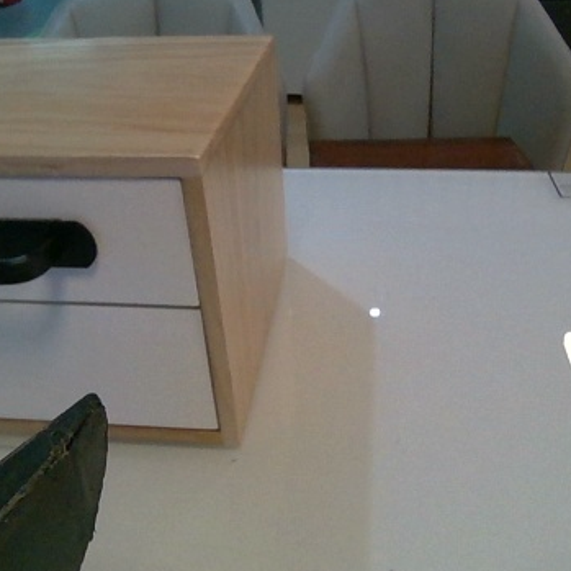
the wooden chest seen at [28, 97] left or right of hand: left
TCP to the wooden chest seen at [28, 97] along tool axis (cm): 35.0
